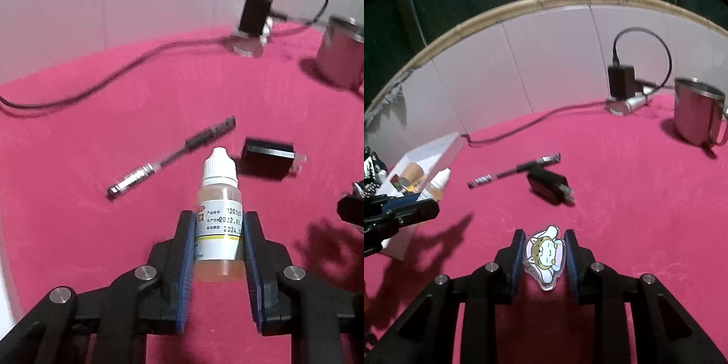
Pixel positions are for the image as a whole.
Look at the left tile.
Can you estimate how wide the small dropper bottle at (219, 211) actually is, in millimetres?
20 mm
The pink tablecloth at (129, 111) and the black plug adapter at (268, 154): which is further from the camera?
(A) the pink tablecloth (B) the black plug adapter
(A)
